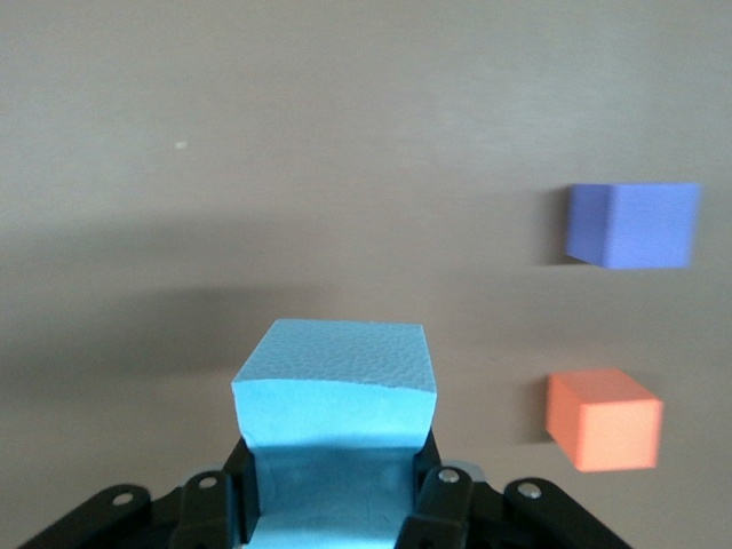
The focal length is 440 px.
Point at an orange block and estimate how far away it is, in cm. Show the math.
Position in the image: (602, 420)
Edge pixels: (604, 370), (604, 471)
Size in the image = 471 - 370 = 101 px
Physical size ≈ 8.5 cm
Distance from the camera = focal length · physical size / size in the image = 440 · 8.5 / 101 = 37.0 cm
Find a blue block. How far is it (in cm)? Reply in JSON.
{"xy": [337, 383], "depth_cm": 12.1}
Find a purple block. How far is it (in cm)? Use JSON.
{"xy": [631, 224], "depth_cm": 30.4}
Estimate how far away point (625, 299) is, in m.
0.385
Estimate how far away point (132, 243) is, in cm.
35.4
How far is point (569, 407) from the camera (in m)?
0.367
